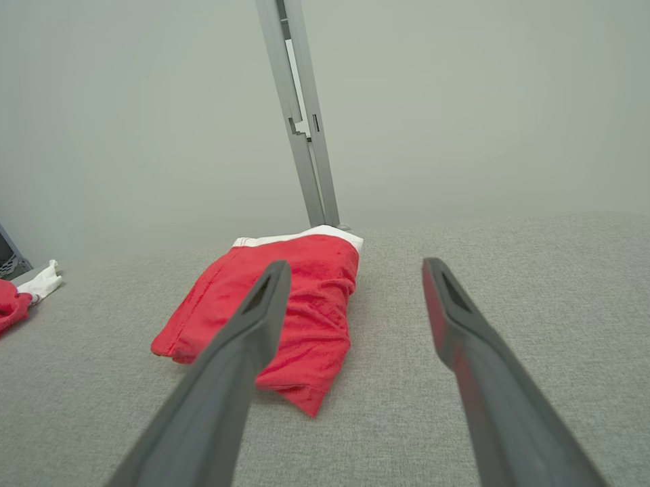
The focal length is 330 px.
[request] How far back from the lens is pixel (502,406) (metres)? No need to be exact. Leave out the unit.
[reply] 0.06
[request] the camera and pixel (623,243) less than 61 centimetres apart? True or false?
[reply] True.
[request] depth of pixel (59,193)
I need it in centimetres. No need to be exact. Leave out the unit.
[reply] 93
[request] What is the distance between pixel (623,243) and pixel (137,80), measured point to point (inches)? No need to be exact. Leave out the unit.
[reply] 36
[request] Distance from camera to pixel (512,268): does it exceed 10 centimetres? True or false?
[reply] True.
